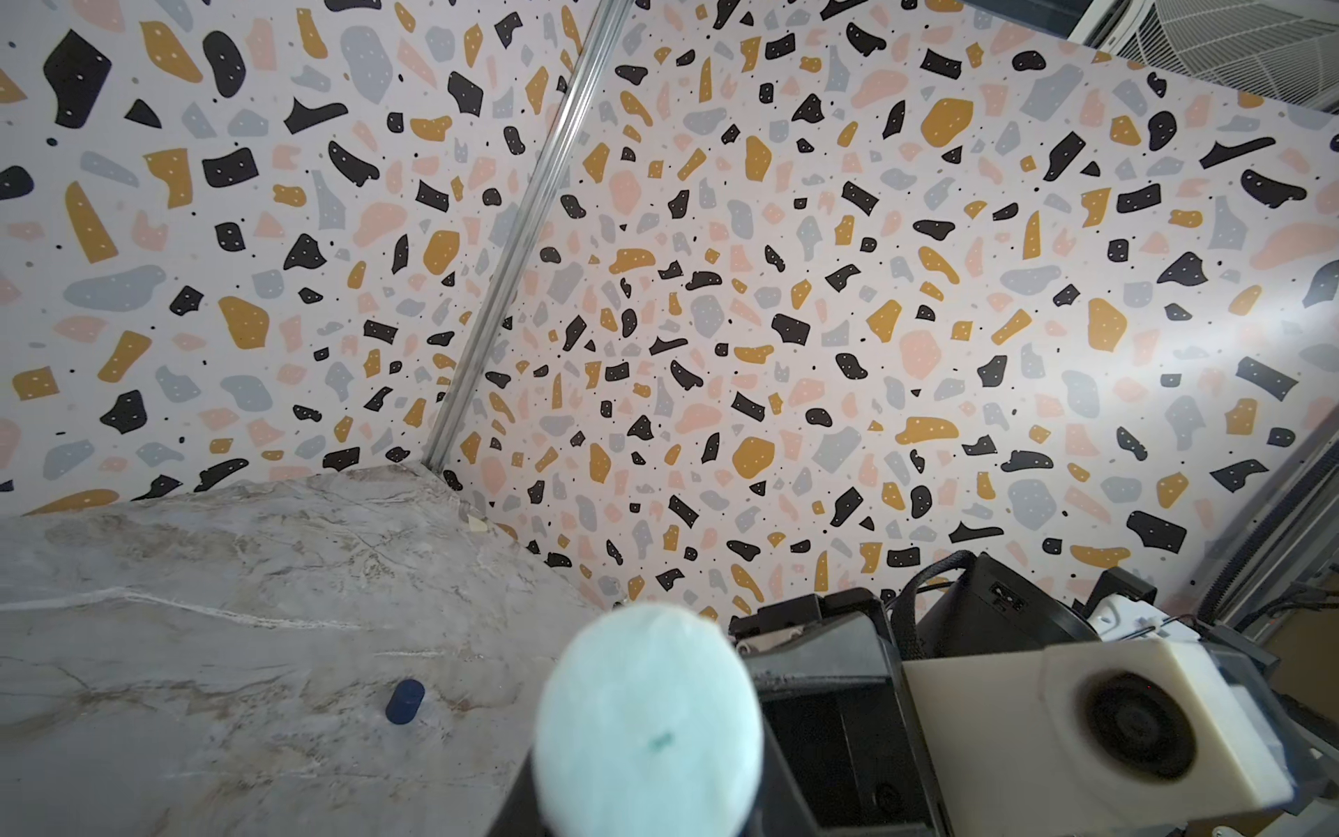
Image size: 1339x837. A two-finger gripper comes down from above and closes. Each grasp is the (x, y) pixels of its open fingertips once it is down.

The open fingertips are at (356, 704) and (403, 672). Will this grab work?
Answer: No

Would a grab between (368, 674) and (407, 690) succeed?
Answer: No

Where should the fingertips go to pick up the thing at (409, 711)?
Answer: [[376, 699], [429, 715]]

